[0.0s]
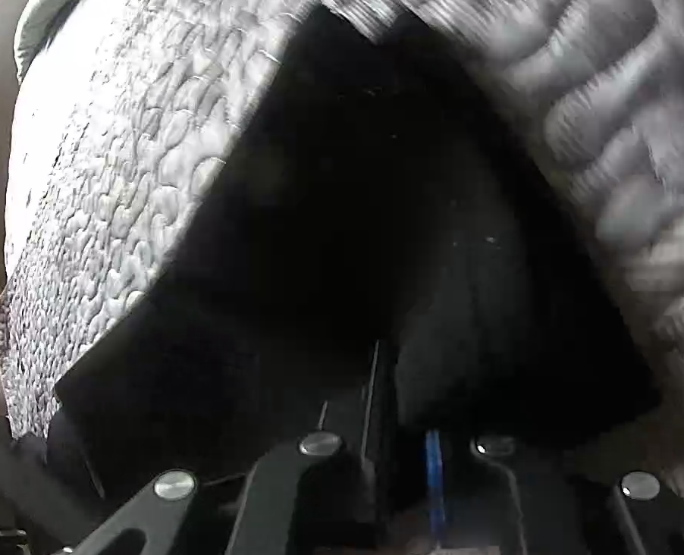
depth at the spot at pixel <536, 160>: 3.6 inches
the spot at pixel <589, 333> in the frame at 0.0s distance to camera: 3.2 inches
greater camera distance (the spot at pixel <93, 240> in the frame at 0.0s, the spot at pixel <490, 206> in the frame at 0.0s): the spot at pixel <93, 240> in the frame at 0.0s
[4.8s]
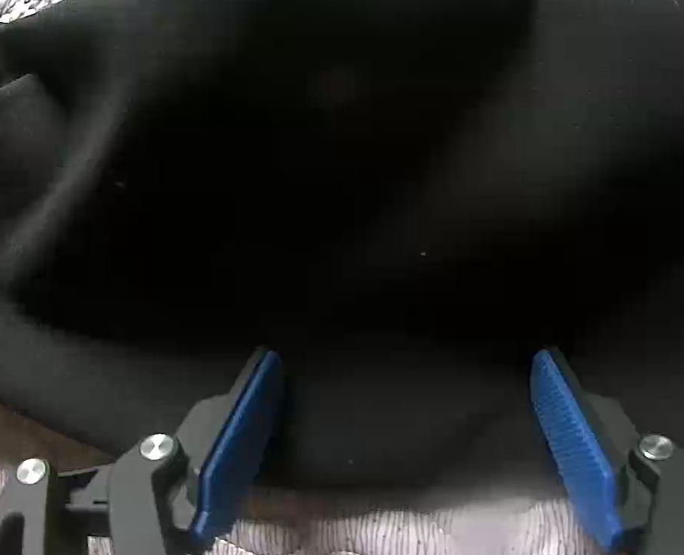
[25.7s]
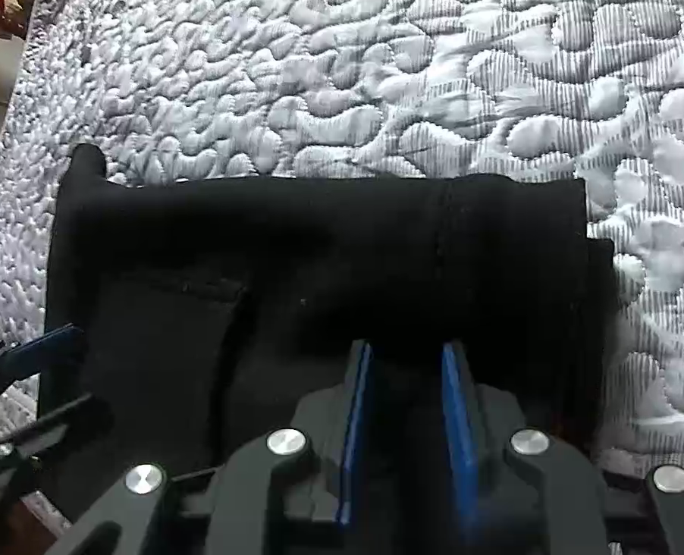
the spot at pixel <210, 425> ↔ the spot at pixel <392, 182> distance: 4.1 inches
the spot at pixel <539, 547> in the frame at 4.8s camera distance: 3.8 inches
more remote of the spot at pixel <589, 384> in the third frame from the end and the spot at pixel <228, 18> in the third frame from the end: the spot at pixel <228, 18> in the third frame from the end
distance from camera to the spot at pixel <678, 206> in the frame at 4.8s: 3.4 inches
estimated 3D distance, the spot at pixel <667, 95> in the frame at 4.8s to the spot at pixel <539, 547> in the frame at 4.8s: 4.5 inches
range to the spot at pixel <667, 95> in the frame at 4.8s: 3.2 inches
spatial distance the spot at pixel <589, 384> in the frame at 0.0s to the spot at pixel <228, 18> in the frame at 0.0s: 8.4 inches
